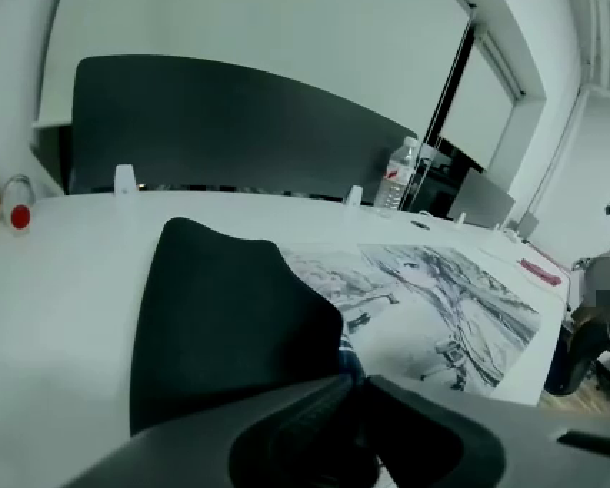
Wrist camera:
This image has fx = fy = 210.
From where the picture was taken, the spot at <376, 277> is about 29.2 centimetres away.
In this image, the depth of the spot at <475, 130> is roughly 96.1 centimetres.
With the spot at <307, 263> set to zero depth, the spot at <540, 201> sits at 121.8 centimetres.
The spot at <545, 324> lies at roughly 24.3 centimetres from the camera.
